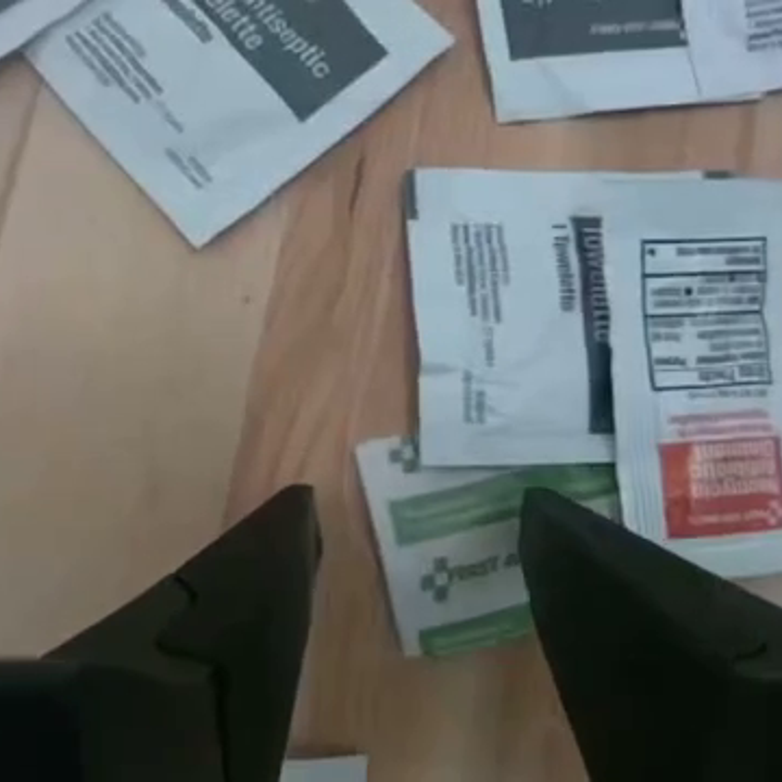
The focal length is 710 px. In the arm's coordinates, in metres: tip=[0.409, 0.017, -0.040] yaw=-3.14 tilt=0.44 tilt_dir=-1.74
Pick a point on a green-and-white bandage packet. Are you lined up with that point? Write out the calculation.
Green-and-white bandage packet: at (444, 511)
Spot straight below the gripper: (420, 510)
Error right in the picture: about 0.000 m
Error up in the picture: about 0.002 m
Picture right, in the arm's axes = (cos(yaw), sin(yaw)) = (cos(-3.14), sin(-3.14)) = (-1.000, -0.002)
Picture up, in the arm's axes = (-sin(yaw), cos(yaw)) = (0.002, -1.000)
Move = error right * picture right + error up * picture up = 0.000 * (-1.000, -0.002) + 0.002 * (0.002, -1.000) = (0.000, -0.002) m
New position = tip + move = (0.409, 0.017) + (0.000, -0.002) = (0.409, 0.015) m
Distance to move = sqrt(0.000^2 + (-0.002)^2) = 0.002 m
Lined up (within 0.02 m)? 0.002 < 0.02, so yes
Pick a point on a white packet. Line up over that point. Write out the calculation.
White packet: at (216, 107)
Spot straight below the gripper: (420, 510)
Error right in the picture: about -0.031 m
Error up in the picture: about 0.055 m
Picture right, in the arm's axes = (cos(yaw), sin(yaw)) = (cos(-3.14), sin(-3.14)) = (-1.000, -0.002)
Picture up, in the arm's axes = (-sin(yaw), cos(yaw)) = (0.002, -1.000)
Move = error right * picture right + error up * picture up = -0.031 * (-1.000, -0.002) + 0.055 * (0.002, -1.000) = (0.031, -0.055) m
New position = tip + move = (0.409, 0.017) + (0.031, -0.055) = (0.440, -0.038) m
Distance to move = sqrt(0.031^2 + (-0.055)^2) = 0.063 m
Lined up before the move (within 0.02 m)? 0.063 >= 0.02, so no
